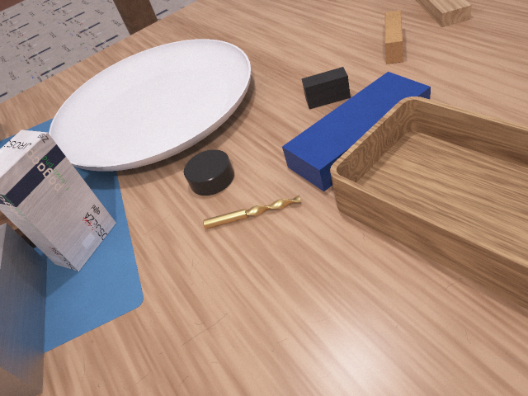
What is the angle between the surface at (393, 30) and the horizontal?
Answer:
Approx. 0 deg
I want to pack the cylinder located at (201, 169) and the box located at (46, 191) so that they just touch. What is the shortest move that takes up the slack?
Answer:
Approx. 82 mm
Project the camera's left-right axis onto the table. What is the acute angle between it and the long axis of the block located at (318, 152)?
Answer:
Approx. 37 deg
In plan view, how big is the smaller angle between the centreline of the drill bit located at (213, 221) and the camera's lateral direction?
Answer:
Approx. 7 deg
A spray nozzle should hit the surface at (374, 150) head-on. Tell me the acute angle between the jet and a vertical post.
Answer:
Approx. 90 deg
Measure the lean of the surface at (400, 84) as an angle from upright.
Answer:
Approx. 90 deg
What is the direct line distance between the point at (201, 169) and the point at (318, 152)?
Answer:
Approx. 118 mm
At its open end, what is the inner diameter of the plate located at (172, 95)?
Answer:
Approx. 261 mm
